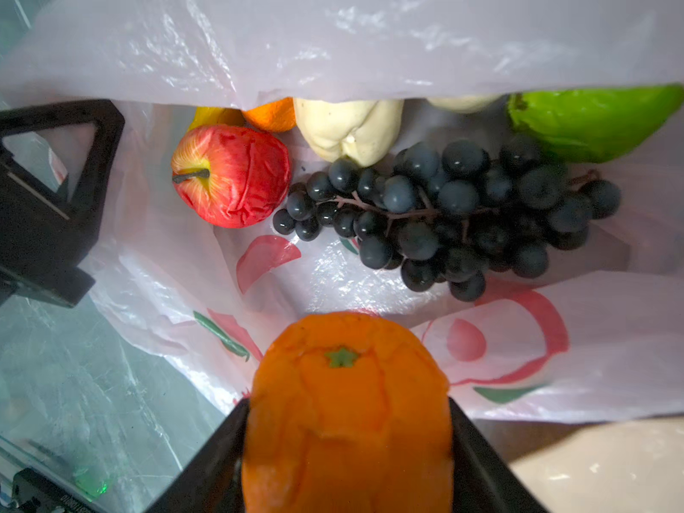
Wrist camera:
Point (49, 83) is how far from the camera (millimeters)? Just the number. 131
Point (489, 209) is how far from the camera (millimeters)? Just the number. 150
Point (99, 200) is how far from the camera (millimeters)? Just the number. 152
